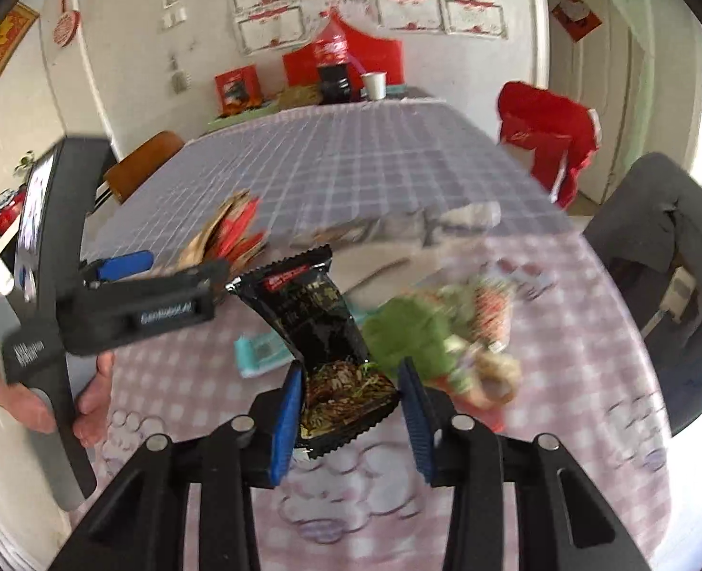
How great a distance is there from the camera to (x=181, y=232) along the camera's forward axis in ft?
1.196

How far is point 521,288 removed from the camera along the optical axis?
219mm

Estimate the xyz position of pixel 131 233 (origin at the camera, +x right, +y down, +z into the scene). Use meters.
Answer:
(-0.386, -0.096, 0.407)

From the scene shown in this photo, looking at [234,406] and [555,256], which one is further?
[555,256]

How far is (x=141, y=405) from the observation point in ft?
0.610

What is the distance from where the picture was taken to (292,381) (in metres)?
0.097

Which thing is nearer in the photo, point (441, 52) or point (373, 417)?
point (373, 417)

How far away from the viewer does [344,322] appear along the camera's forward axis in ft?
0.400

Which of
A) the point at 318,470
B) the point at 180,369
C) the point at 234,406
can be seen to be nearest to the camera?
the point at 318,470

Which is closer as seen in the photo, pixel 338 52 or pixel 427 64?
pixel 338 52

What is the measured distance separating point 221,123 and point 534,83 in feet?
4.376

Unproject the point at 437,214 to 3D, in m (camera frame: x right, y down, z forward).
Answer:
(0.094, -0.077, 0.303)

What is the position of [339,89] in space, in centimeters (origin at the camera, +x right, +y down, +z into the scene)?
(-3.4, -60.6, 76.6)

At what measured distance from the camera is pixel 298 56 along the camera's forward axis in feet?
2.451

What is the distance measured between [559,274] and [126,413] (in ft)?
1.333

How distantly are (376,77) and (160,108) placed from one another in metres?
1.008

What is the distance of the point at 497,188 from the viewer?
33.2 centimetres

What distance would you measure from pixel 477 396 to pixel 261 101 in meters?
1.135

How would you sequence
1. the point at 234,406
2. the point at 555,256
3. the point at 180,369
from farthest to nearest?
the point at 555,256
the point at 180,369
the point at 234,406

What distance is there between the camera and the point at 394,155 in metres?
0.430

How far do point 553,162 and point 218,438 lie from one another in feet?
2.949

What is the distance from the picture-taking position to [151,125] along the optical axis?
3.343 feet

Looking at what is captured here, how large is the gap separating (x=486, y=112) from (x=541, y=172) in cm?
59.9
